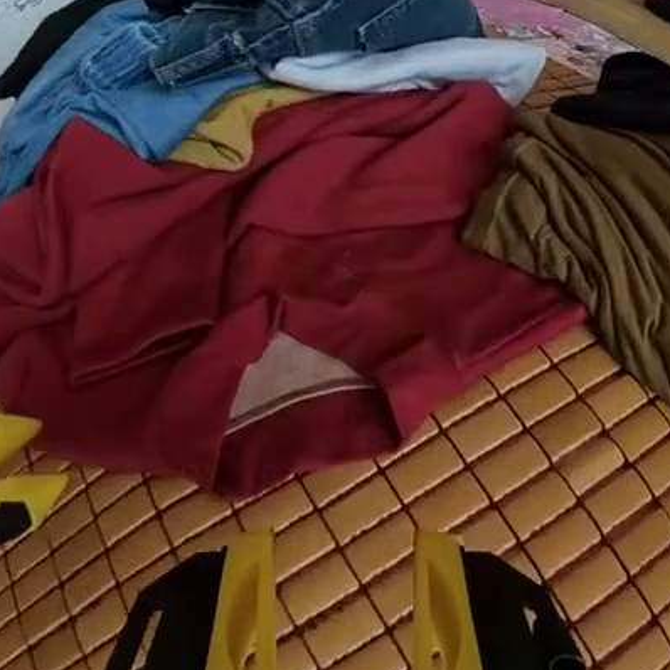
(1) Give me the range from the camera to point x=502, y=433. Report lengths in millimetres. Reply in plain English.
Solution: Measured from the camera, point x=502, y=433 is 243 millimetres away.
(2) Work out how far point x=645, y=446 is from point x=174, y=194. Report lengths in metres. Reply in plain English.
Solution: Between point x=645, y=446 and point x=174, y=194, the distance is 0.346 metres.
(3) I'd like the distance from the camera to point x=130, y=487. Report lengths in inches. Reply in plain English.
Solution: The depth of point x=130, y=487 is 10.2 inches.
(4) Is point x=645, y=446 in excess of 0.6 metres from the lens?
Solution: no
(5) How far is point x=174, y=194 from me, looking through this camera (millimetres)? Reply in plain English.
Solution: The distance from the camera to point x=174, y=194 is 344 millimetres.
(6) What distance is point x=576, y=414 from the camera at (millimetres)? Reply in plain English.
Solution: Along the camera's viewing axis, point x=576, y=414 is 243 millimetres out.
